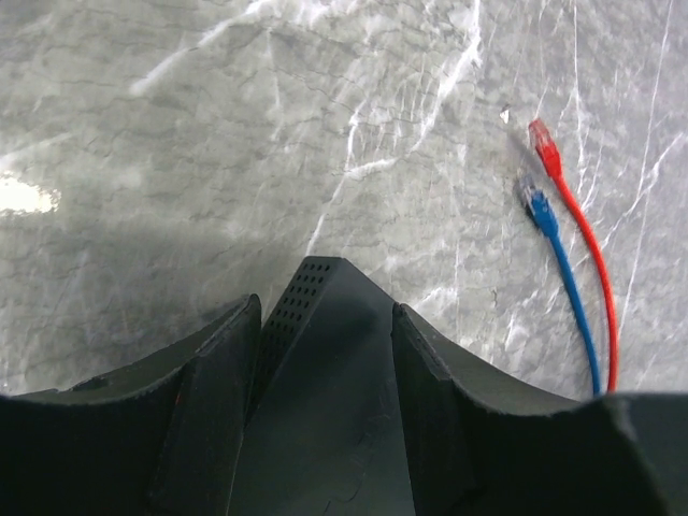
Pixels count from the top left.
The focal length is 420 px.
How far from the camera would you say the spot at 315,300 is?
5.6 inches
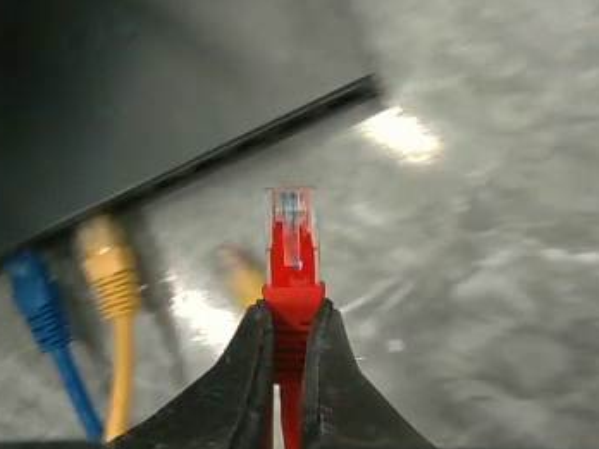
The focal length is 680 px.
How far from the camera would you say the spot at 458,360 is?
8.3 inches
